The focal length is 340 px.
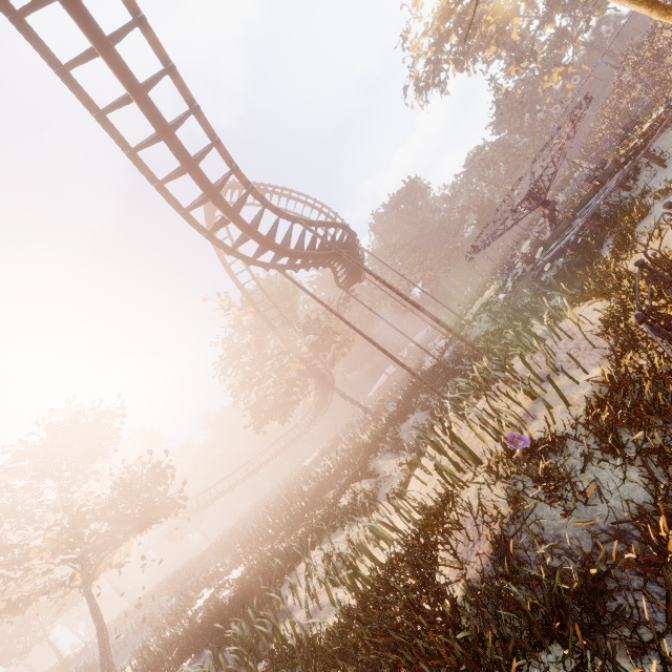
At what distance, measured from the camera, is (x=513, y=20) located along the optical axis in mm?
37125

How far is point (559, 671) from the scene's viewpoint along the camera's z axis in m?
2.96

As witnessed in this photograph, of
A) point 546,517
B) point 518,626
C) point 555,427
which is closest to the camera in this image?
point 518,626

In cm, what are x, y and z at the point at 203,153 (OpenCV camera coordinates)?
(-364, -500, 922)

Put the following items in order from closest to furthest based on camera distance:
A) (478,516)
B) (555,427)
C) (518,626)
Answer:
(518,626)
(478,516)
(555,427)

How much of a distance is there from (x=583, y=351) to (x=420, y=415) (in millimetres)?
12402

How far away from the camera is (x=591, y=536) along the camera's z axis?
3883 mm

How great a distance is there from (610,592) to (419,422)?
1600 cm

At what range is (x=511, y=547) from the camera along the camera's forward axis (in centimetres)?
416

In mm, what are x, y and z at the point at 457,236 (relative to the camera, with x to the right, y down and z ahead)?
(27679, -22647, 76688)

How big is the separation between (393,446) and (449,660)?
15888mm

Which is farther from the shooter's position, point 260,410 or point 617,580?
point 260,410

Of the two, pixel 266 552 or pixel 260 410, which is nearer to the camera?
pixel 266 552

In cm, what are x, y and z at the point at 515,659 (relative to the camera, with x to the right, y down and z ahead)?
(166, 301, 312)

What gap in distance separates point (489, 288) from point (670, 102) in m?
20.8

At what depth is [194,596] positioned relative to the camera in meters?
24.0

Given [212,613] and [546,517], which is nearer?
[546,517]

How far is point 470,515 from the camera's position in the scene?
5.42 m

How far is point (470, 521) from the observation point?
5320mm

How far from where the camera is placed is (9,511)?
61.7 ft

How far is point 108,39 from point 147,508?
872 inches

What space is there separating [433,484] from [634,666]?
6339 mm

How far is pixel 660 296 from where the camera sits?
665 centimetres
